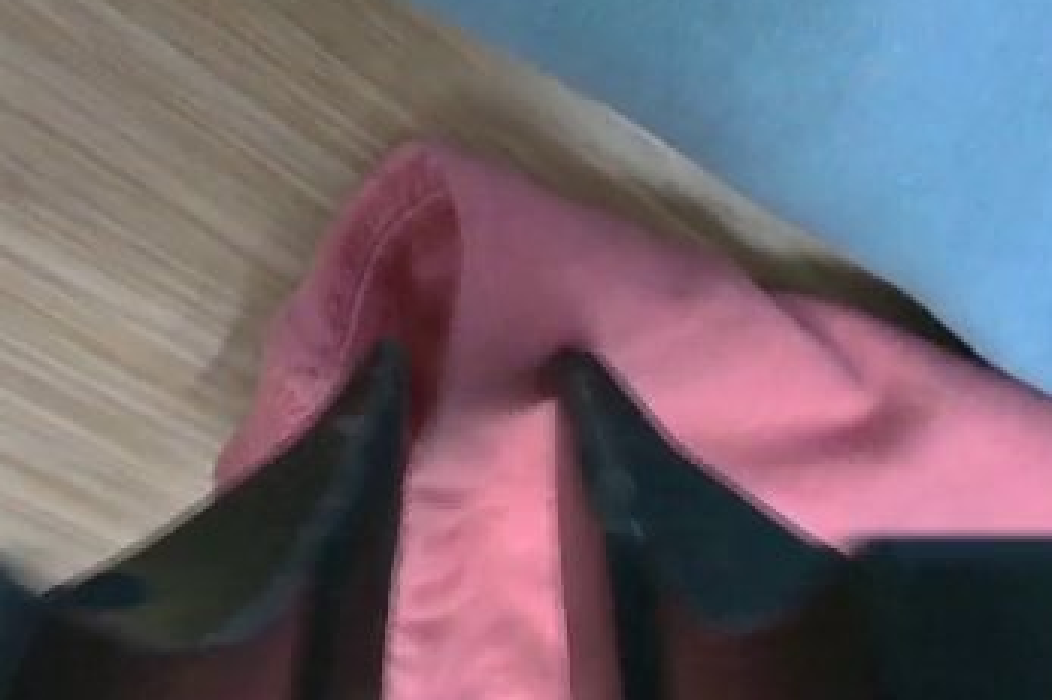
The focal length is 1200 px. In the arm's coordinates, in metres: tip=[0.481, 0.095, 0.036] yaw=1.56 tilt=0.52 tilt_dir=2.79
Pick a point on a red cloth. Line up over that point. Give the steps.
Red cloth: pixel (868, 434)
Going straight down, the gripper lands at: (471, 336)
Gap right in the picture ≈ 0.058 m
Gap up in the picture ≈ -0.021 m
Picture right, in the arm's axes = (cos(yaw), sin(yaw)) = (cos(1.56), sin(1.56)) = (0.011, 1.000)
Picture up, in the arm's axes = (-sin(yaw), cos(yaw)) = (-1.000, 0.011)
Move = gap right × picture right + gap up × picture up = 0.058 × (0.011, 1.000) + (-0.021) × (-1.000, 0.011) = (0.022, 0.058) m
Target = tip + move = (0.481, 0.095) + (0.022, 0.058) = (0.503, 0.153) m
Distance to move = √(0.022² + 0.058²) = 0.062 m
Lined up already (within 0.02 m)? 0.062 ≥ 0.02, so no
